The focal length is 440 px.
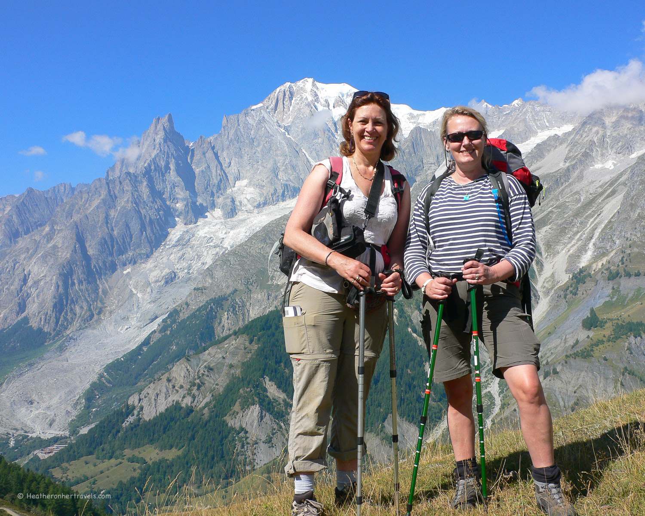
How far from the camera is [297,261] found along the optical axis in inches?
210

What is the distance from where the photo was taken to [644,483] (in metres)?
4.46

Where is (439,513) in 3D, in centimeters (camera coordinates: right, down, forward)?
(124, 271, 470)

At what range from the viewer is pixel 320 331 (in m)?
4.91

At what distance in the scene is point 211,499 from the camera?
682 cm

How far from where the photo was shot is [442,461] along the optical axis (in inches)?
297

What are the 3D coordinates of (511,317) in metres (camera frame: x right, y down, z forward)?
(2.07, 0.65, 4.84)

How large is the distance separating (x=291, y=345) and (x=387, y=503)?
2.32m

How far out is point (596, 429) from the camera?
712 centimetres

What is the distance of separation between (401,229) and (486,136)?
1.54m

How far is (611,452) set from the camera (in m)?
5.79

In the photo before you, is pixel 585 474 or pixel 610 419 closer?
pixel 585 474

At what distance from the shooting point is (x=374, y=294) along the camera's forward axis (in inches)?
203

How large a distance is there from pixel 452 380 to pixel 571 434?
11.1 ft

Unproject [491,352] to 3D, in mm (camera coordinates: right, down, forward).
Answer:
(1897, 1061, 4980)

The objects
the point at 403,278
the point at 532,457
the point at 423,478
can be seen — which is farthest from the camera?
the point at 423,478

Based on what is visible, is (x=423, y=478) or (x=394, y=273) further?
(x=423, y=478)

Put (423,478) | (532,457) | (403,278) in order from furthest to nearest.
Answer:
1. (423,478)
2. (403,278)
3. (532,457)

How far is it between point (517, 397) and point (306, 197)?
10.1 feet

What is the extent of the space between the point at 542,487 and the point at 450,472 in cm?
231

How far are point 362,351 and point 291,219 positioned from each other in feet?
5.65

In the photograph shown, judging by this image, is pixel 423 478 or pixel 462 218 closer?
pixel 462 218

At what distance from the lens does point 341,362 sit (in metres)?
5.27
